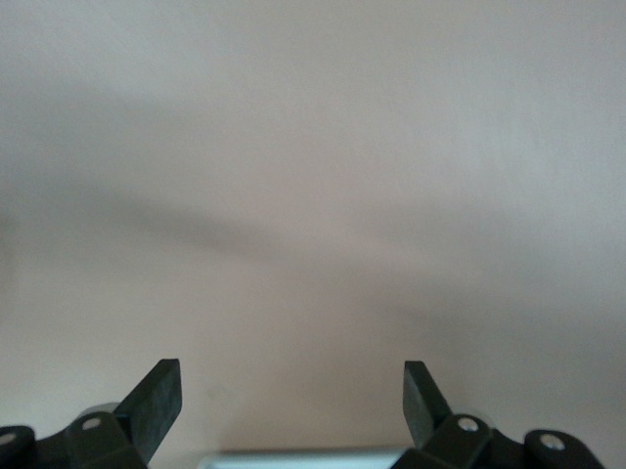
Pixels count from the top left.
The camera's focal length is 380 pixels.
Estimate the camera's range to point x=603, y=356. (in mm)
376
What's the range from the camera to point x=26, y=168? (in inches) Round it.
12
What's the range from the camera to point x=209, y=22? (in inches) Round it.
11
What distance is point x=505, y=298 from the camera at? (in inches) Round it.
14
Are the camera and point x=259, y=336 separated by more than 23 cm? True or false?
true
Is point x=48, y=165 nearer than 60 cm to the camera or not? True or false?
true
